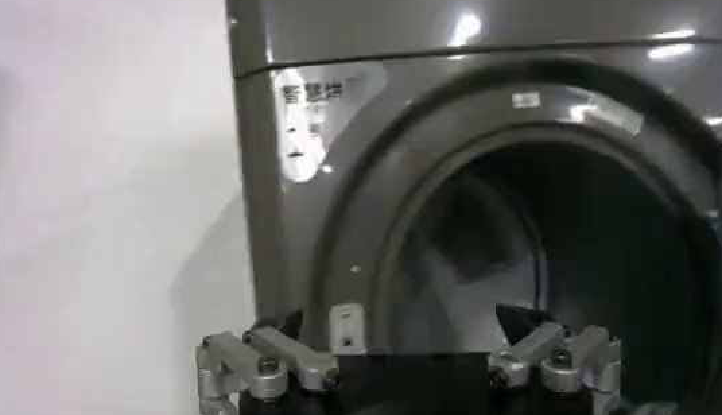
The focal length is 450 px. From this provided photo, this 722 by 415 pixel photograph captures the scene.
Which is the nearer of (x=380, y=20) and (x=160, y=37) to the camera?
(x=380, y=20)

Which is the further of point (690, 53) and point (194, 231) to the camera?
point (194, 231)

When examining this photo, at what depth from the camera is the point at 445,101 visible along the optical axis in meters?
0.54

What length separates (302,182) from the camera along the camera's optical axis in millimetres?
521

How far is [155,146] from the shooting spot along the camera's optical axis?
4.465ft

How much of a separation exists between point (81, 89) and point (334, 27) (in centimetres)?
115.9

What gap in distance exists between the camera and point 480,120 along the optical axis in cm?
55.1

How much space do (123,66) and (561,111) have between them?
1.31 meters

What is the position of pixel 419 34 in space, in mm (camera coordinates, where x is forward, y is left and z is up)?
(537, -72, 210)

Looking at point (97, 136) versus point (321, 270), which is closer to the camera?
point (321, 270)

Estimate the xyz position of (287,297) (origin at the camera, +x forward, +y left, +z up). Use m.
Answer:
(0.517, 0.084, -0.103)

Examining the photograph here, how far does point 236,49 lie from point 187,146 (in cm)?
88.5

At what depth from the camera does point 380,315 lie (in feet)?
1.75

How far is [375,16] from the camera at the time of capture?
53.8 cm

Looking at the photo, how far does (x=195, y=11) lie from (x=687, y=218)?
140.1 cm

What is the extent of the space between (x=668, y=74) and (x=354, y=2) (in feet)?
1.35

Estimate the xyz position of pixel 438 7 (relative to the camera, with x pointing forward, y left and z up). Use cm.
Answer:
(54.2, -9.6, 24.5)

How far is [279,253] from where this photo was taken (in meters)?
0.52

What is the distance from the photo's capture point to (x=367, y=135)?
0.52 m

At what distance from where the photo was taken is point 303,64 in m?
0.53

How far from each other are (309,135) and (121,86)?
43.60 inches
